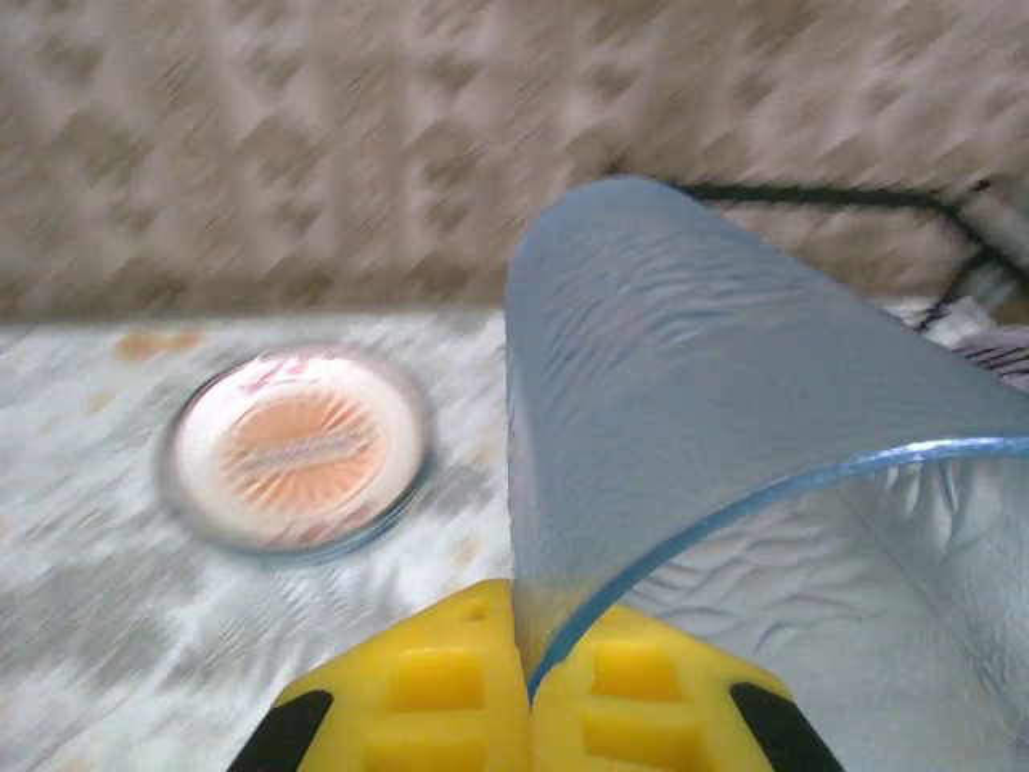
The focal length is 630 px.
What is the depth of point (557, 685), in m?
0.064
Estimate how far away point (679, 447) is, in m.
0.073
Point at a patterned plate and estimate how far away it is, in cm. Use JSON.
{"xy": [295, 454], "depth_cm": 49.4}
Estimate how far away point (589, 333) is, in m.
0.110
